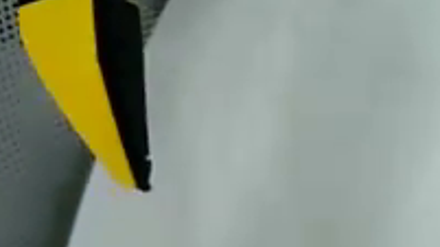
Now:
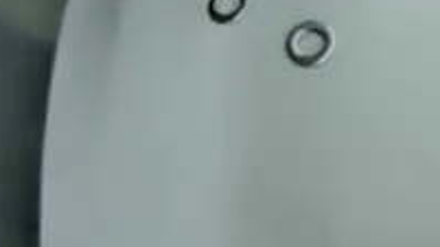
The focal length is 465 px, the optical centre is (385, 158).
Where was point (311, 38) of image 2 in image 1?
out of view
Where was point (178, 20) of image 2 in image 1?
out of view
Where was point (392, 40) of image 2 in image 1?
out of view
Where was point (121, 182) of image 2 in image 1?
out of view
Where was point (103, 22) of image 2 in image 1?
out of view
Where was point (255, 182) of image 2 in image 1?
out of view
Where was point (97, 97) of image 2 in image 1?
out of view
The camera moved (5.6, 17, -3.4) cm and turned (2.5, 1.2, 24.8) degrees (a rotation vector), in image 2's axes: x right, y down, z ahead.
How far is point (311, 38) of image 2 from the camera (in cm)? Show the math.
Match in image 1: out of view, so can't triangulate
Estimated depth ≈ 17.4 cm
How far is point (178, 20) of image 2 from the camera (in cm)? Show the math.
Match in image 1: out of view, so can't triangulate
Estimated depth ≈ 18.0 cm
